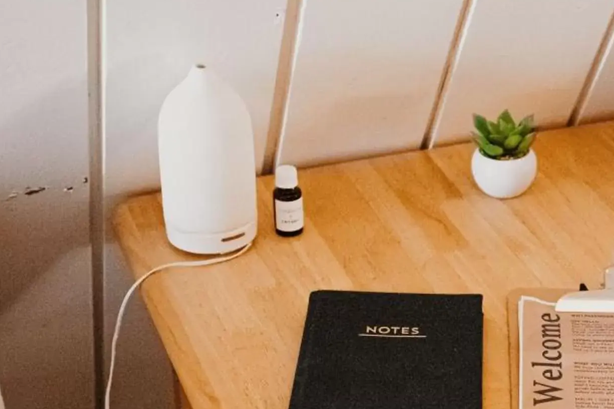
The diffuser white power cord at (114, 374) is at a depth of 6.7 feet.
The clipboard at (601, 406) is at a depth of 5.2 feet.
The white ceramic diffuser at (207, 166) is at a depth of 5.6 feet.
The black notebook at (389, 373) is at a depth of 5.2 feet.
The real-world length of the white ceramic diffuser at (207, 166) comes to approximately 0.5 feet.
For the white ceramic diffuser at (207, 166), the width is 0.3 feet.
